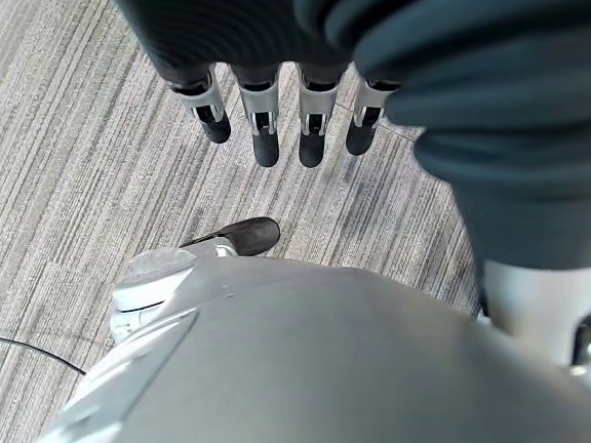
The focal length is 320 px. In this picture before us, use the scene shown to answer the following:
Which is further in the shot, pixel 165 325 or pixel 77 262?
pixel 77 262

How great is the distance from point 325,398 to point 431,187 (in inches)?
23.63

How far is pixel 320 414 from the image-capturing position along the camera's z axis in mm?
61

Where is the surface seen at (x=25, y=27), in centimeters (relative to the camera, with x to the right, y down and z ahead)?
(-40.1, -28.9, 48.8)

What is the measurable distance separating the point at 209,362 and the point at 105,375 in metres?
0.04

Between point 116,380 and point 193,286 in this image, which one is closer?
point 116,380

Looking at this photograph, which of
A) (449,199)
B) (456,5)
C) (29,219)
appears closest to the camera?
(456,5)

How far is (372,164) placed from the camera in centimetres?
58.4

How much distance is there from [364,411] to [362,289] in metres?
0.06

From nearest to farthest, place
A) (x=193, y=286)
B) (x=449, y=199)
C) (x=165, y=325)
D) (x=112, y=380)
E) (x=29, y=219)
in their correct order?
1. (x=112, y=380)
2. (x=165, y=325)
3. (x=193, y=286)
4. (x=29, y=219)
5. (x=449, y=199)

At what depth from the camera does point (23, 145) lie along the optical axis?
0.48 m

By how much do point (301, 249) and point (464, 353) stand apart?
47.9cm

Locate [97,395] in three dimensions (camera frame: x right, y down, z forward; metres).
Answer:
(-0.058, 0.052, 0.094)

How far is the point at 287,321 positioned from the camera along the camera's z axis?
3.88 inches

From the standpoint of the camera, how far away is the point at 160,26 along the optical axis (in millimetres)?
72

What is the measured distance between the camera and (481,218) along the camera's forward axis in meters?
0.07

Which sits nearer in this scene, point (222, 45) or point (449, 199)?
point (222, 45)

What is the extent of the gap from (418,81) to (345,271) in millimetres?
103

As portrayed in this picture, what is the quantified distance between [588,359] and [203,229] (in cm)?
49.9

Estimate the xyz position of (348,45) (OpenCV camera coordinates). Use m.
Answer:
(0.011, -0.037, 0.069)

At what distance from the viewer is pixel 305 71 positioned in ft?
0.33

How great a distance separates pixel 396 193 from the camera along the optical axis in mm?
589

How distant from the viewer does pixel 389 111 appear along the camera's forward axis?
0.240 ft
